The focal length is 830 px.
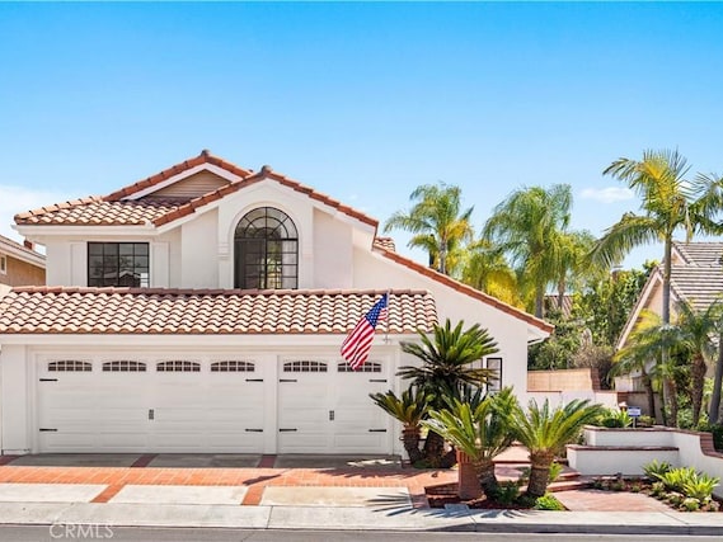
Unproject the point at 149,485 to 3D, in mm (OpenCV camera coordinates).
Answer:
(-3761, 3806, 14675)

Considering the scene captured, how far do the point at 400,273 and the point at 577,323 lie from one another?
2415 centimetres

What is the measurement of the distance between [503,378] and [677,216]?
615cm

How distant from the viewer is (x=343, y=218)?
67.0 feet

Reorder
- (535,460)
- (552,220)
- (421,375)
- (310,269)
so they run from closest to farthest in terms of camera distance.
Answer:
1. (535,460)
2. (421,375)
3. (310,269)
4. (552,220)

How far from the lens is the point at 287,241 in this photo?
2072 centimetres

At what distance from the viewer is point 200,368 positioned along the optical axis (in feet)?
59.7

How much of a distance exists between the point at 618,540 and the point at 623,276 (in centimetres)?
3428

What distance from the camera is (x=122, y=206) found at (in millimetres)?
22123

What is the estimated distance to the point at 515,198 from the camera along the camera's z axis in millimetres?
39722

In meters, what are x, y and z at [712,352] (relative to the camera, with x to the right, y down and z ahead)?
(7.38, 1.71, 17.69)

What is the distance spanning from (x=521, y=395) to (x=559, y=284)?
18.6m

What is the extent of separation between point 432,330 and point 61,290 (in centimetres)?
885

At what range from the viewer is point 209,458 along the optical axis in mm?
17469

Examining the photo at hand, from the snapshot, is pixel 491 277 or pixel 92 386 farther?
pixel 491 277

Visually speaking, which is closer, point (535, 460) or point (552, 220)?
point (535, 460)

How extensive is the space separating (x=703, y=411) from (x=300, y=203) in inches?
439

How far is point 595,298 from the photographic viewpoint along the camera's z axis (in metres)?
44.6

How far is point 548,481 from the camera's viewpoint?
1440 centimetres

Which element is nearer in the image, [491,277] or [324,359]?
[324,359]

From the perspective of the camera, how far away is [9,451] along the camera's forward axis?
17.7 m

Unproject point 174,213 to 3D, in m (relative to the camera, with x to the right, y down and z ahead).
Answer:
(-4.56, -1.40, 20.24)

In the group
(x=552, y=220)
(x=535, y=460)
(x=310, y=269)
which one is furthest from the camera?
(x=552, y=220)
